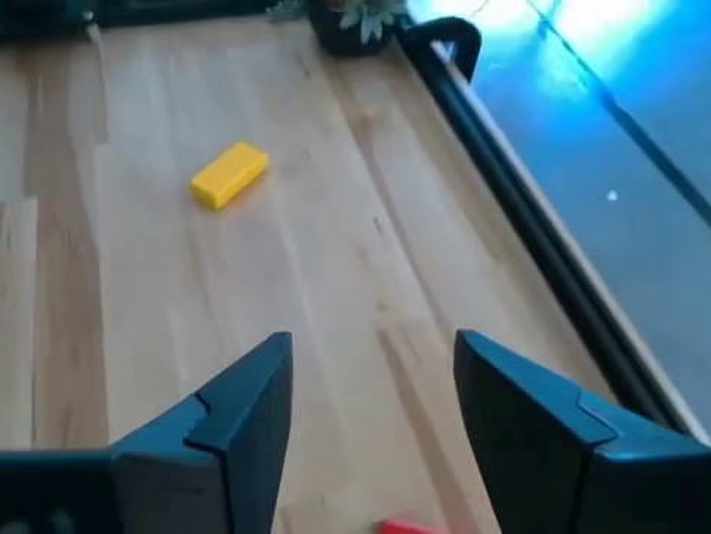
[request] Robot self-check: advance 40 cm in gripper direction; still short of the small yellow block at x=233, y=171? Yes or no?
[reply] no
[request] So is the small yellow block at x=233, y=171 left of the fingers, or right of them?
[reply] Easy: left.
